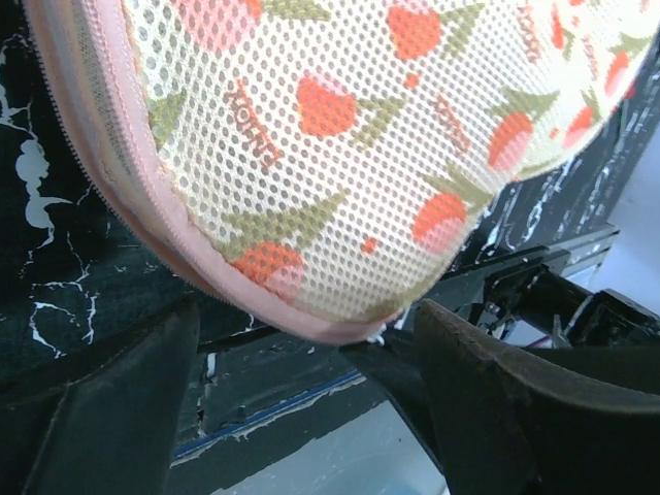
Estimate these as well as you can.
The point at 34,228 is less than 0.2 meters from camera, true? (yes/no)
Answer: Yes.
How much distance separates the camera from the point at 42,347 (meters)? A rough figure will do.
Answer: 0.16
